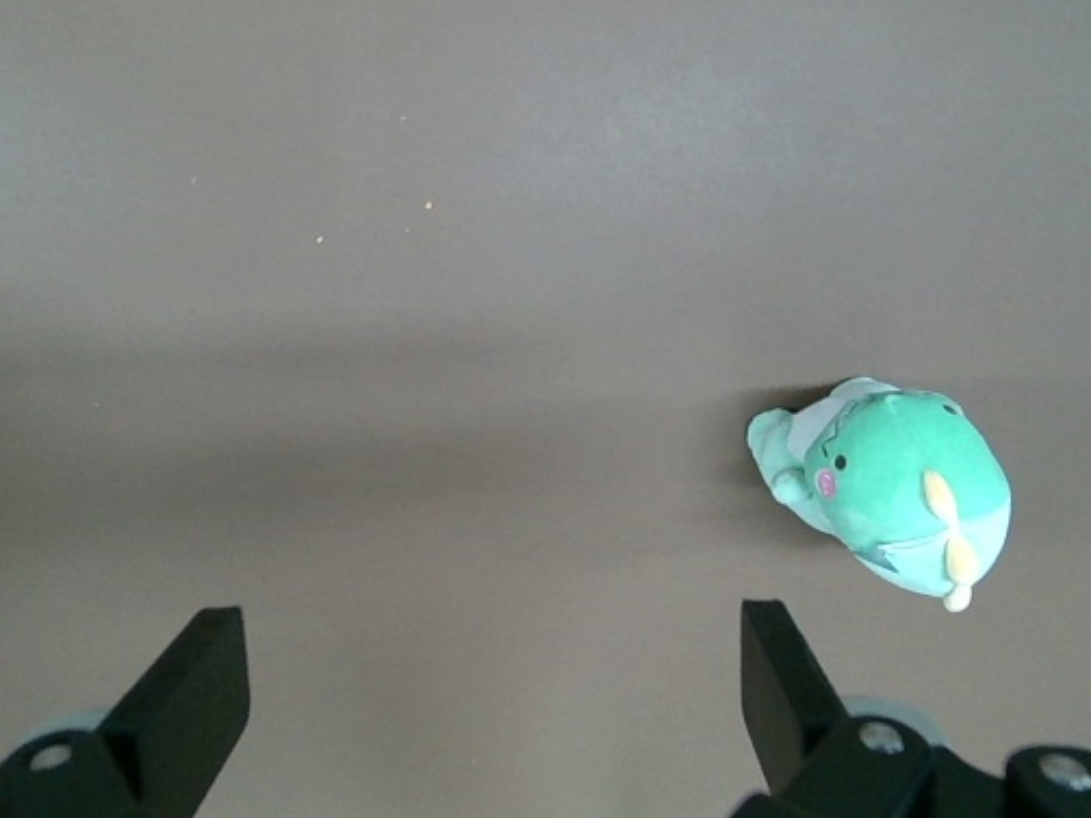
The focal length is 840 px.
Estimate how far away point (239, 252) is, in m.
0.600
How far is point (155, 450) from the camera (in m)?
0.618
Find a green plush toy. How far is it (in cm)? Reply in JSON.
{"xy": [883, 467], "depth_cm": 44.5}
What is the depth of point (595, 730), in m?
0.648
